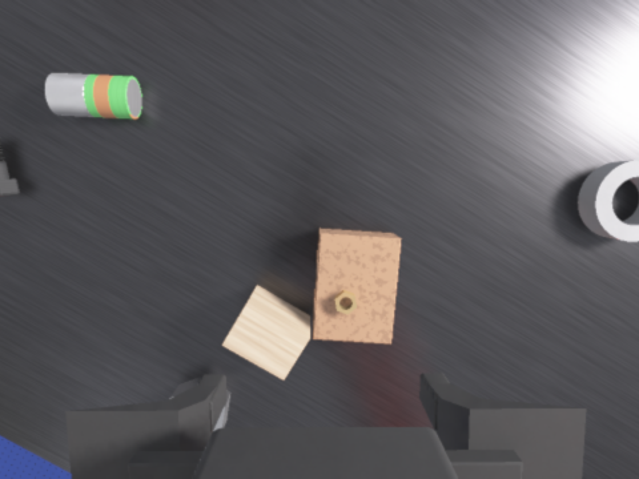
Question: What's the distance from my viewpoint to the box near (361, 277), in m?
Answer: Around 0.276 m.

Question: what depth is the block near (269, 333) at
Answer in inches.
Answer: I'd estimate 10.4 in.

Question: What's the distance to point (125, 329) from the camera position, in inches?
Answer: It's 12.2 in away.

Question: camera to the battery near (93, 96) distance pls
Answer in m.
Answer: Its depth is about 0.263 m.

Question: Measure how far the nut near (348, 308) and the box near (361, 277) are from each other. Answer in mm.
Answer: Somewhere around 21 mm.

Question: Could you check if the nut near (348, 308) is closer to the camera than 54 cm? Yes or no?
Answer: yes

